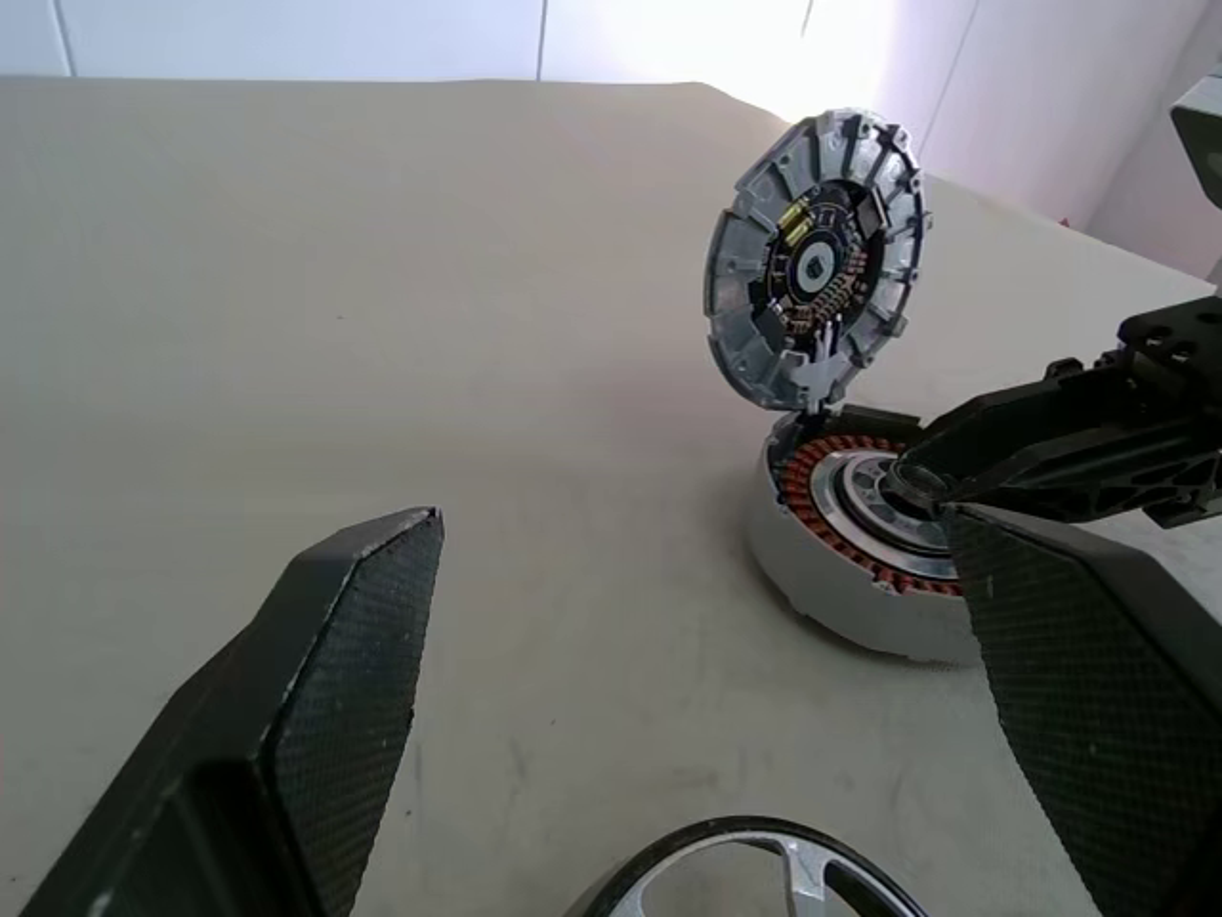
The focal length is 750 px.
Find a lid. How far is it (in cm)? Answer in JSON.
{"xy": [821, 237], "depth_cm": 22.1}
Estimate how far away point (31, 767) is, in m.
0.14
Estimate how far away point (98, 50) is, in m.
0.48
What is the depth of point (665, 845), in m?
0.14
